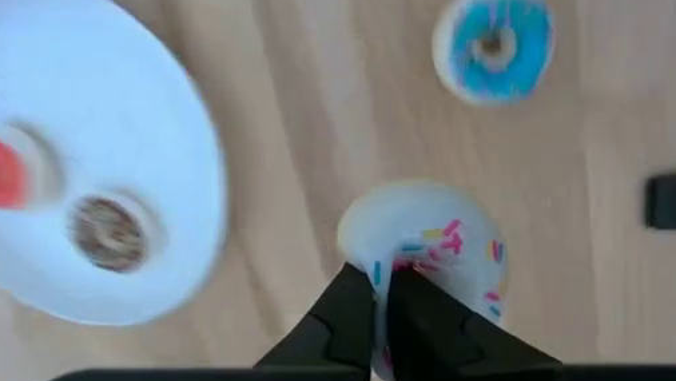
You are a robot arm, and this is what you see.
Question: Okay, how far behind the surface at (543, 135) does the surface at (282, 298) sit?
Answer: 2.4 in more distance.

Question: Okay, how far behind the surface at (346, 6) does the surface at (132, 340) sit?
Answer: 4.0 in more distance.

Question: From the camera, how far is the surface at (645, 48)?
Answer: 7.5 in from the camera.

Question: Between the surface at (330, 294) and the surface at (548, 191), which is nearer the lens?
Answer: It's the surface at (330, 294).

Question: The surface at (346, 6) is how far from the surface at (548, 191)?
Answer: Roughly 5.3 in in a straight line.

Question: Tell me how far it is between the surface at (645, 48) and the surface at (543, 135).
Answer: Estimated: 2.1 in.

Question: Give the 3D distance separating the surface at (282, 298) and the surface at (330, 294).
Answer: Roughly 7.7 in.

